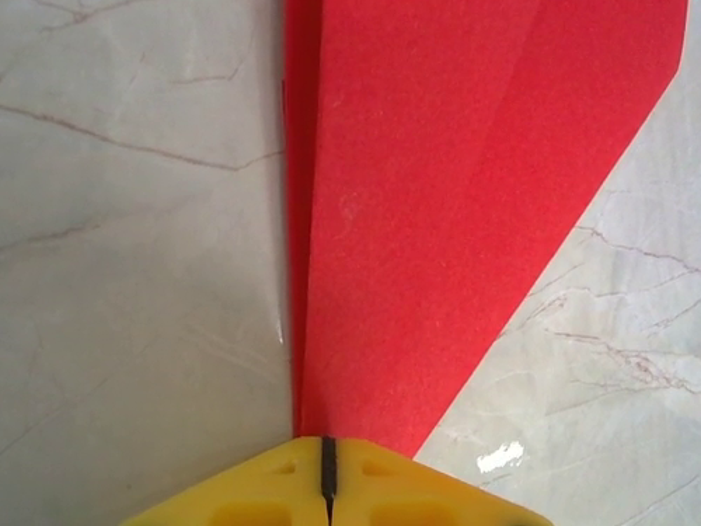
Query: dist the red folds near [446, 204] to pixel [303, 442]?
(1) 46 mm
(2) 21 mm
(3) 100 mm
Result: 1
Query: dist pixel [529, 232] to pixel [603, 255]? Answer in millimetres.
Result: 29 mm.
Query: dist pixel [445, 410] to pixel [209, 202]?
(1) 29 mm
(2) 63 mm
Result: 2
